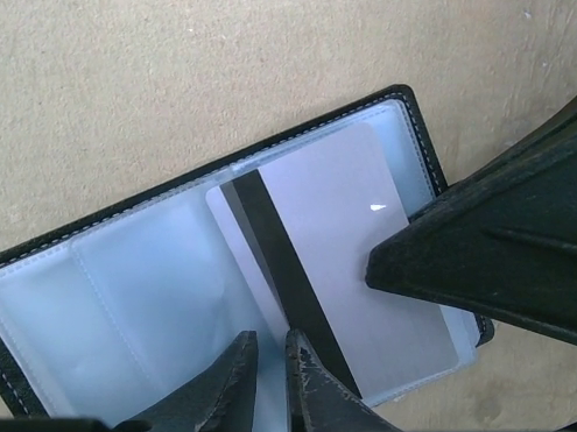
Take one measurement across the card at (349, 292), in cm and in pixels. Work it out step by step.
Real span: about 9.3 cm
Edges: (285, 155), (396, 393)
Span in pixels = sqrt((396 - 285)^2 + (393 - 155)^2) = 263 px
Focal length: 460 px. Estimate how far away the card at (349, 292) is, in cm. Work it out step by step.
Depth = focal length * real span / span in pixels = 460 * 9.3 / 263 = 16.3 cm
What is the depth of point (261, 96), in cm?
14.7
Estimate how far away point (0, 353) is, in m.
0.13
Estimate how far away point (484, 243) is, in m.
0.12
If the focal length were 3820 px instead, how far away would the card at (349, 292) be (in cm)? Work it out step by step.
Depth = focal length * real span / span in pixels = 3820 * 9.3 / 263 = 135.1 cm
